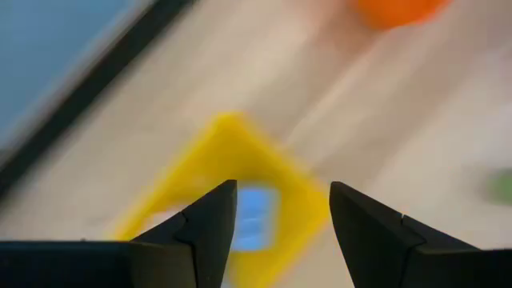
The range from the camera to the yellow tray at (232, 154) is 242 mm.
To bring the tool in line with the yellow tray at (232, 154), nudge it left.
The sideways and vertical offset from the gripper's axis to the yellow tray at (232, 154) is 35 mm left and 34 mm down.
